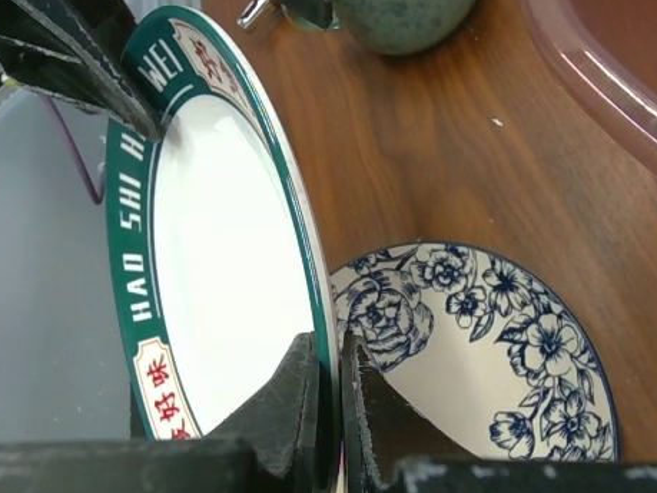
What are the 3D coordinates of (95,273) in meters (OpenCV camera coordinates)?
(-0.226, 0.026, 0.546)

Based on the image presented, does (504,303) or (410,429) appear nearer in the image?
(410,429)

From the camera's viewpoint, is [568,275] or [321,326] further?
[568,275]

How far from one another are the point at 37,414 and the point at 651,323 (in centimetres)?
50.8

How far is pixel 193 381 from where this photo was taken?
247 mm

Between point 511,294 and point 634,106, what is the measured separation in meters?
0.160

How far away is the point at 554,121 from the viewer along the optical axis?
1.086 feet

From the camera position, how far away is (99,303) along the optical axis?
52.2 cm

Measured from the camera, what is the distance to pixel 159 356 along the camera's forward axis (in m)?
0.265

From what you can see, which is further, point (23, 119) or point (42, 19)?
point (23, 119)

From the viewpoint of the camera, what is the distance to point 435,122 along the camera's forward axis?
0.382 metres

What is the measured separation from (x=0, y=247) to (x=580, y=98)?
71.5 cm

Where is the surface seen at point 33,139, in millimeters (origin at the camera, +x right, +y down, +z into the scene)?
(-388, -140, 751)

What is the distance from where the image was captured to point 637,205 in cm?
28.6

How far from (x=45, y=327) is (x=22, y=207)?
20.9cm

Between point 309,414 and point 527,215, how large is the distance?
26.0 cm

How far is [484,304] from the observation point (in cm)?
30.0

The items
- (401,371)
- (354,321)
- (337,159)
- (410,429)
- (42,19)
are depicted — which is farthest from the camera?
(337,159)

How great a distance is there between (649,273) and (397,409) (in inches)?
9.11

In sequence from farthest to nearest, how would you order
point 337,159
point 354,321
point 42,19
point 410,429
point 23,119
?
point 23,119, point 337,159, point 354,321, point 42,19, point 410,429

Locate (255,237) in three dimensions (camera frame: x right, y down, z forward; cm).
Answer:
(-2.5, -0.3, 19.2)

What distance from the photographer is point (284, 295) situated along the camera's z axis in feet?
0.591

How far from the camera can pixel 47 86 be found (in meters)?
0.234
